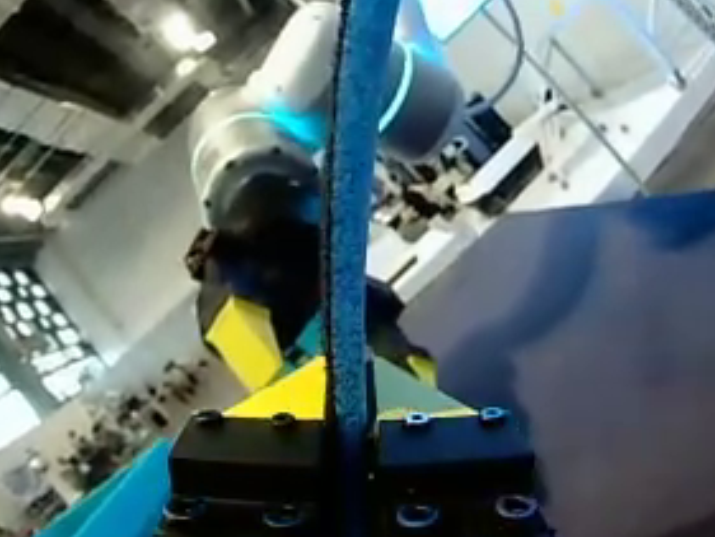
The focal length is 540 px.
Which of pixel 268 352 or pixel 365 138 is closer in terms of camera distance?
pixel 365 138

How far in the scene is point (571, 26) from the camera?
11.467 ft

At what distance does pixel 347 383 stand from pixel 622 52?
3937 millimetres

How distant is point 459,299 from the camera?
2.537 ft

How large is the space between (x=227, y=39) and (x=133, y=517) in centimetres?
739.7

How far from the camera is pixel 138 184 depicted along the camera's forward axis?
7191 millimetres

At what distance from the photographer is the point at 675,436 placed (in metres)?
0.237

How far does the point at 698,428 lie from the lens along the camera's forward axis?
8.90 inches

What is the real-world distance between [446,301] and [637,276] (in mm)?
424

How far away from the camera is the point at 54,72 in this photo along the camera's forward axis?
18.115ft

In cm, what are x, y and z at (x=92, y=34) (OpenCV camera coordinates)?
(-335.5, -278.6, 568.8)

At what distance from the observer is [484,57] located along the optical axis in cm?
398.9

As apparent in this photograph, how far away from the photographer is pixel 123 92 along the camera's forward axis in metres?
6.673

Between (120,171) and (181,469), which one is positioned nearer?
(181,469)

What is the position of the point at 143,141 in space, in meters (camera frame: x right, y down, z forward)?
(-3.068, -1.724, 7.120)

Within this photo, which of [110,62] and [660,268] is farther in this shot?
[110,62]

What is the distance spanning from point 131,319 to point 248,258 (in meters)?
7.886
